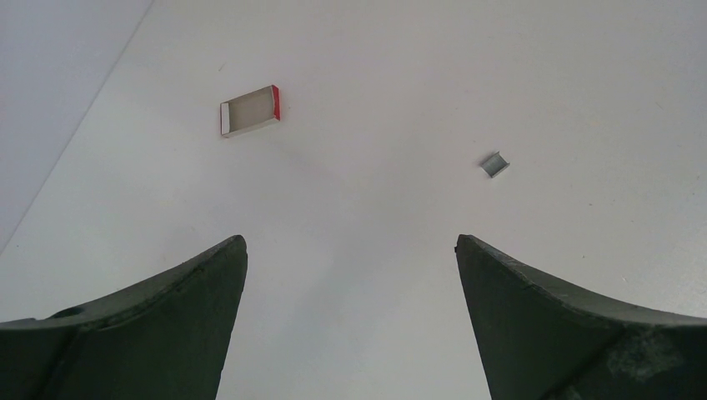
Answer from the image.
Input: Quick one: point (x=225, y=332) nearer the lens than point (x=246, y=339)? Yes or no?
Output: yes
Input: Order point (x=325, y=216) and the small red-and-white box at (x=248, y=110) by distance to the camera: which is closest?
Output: point (x=325, y=216)
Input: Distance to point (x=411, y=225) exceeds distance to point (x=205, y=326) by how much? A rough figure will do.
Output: 19 centimetres
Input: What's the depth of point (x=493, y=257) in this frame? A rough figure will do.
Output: 11 centimetres
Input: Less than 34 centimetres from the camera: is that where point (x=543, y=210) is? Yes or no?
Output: yes
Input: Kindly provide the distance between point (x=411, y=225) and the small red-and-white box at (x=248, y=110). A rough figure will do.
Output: 21 centimetres
